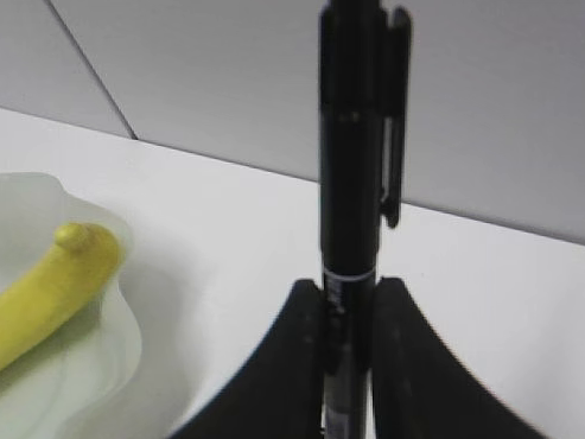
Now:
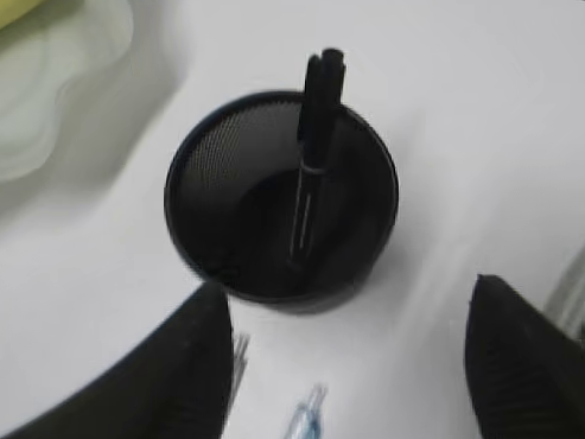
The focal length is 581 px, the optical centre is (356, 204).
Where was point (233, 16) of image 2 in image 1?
[250, 310]
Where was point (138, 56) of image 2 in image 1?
[154, 366]
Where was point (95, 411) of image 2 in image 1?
on the gripper
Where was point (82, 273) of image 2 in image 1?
out of view
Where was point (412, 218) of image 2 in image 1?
out of view
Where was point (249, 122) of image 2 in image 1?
out of view
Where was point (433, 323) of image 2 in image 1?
out of view
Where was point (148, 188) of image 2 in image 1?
out of view
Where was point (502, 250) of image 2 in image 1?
out of view
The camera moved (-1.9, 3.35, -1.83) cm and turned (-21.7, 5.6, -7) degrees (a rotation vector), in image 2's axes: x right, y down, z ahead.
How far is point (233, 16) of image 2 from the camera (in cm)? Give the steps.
Same point in image 1: (250, 310)
Lens distortion: small
With the camera's turn undone = (250, 310) rotated by (21.7, -5.6, 7) degrees = (190, 70)
Parallax in y = 70 - 16 = 54 px
Pixels from centre = 70 - 204 = -134 px
Depth = (focal length * move down - pixels from centre * move ahead) / parallax = (581 * 3.35 - (-134) * (-1.83)) / 54 = (1946.35 - 245.22) / 54 = 1701.13 / 54 = 31.5 cm
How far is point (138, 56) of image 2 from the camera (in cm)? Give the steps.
Same point in image 1: (154, 366)
Lens distortion: small
With the camera's turn undone = (154, 366) rotated by (21.7, -5.6, 7) degrees = (88, 114)
Parallax in y = 114 - 56 = 58 px
Pixels from centre = 114 - 204 = -90 px
Depth = (focal length * move down - pixels from centre * move ahead) / parallax = (581 * 3.35 - (-90) * (-1.83)) / 58 = (1946.35 - 164.7) / 58 = 1781.65 / 58 = 30.7 cm
